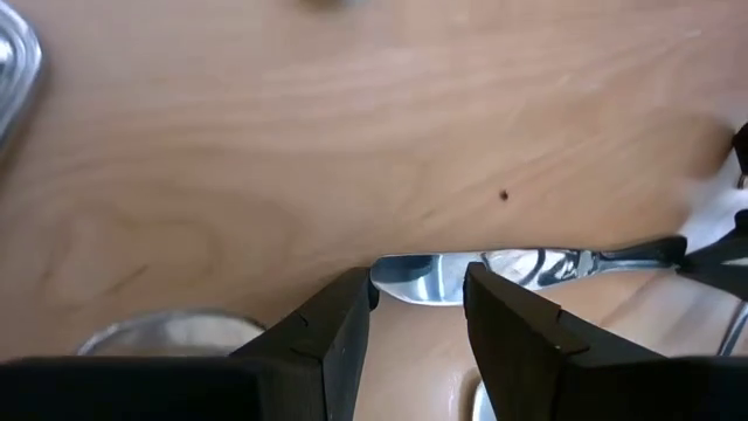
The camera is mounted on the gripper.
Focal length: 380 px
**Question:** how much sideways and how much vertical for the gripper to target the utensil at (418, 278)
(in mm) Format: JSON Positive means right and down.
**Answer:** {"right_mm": 2, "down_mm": -1}

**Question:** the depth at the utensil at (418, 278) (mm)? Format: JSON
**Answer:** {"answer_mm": 109}

